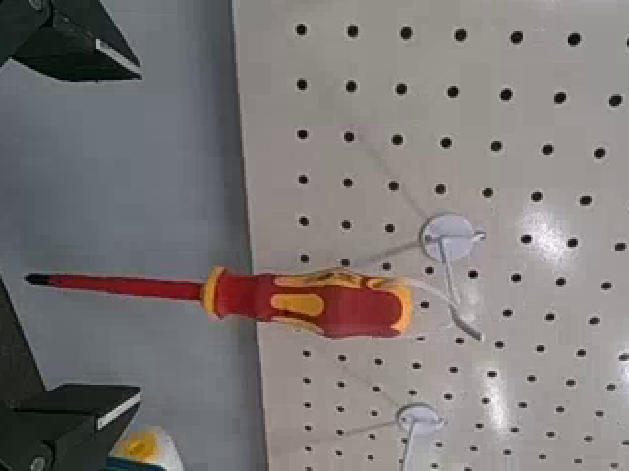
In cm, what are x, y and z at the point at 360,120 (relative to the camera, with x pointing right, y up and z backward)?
(2.8, 6.8, -25.2)

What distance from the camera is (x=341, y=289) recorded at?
0.634ft

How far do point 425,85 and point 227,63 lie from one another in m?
0.13

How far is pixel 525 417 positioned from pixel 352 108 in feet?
0.91

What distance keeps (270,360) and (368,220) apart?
0.497 ft

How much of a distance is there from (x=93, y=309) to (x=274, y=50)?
301 mm

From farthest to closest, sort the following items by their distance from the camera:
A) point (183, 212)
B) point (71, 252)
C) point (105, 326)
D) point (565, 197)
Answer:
1. point (105, 326)
2. point (71, 252)
3. point (183, 212)
4. point (565, 197)

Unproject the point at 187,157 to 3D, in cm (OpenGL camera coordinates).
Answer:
(-9.2, 5.7, -32.0)

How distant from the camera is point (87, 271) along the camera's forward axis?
0.39 meters

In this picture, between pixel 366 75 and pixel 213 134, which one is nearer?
pixel 366 75

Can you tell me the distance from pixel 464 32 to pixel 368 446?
338mm

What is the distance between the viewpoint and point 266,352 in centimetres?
34.9

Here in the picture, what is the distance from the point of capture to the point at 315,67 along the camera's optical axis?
245mm

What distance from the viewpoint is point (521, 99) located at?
8.99 inches

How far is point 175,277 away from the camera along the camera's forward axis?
371 mm

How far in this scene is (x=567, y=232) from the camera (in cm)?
25.5

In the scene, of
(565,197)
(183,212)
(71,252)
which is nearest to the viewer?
(565,197)

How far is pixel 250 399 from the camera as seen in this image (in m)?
0.42

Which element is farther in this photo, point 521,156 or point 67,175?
point 67,175

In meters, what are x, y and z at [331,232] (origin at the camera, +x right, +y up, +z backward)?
(0.012, 0.002, -0.288)

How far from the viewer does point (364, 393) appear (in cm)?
34.9

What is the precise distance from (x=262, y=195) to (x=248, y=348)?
17.0 cm

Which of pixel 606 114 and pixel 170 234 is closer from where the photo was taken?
pixel 606 114
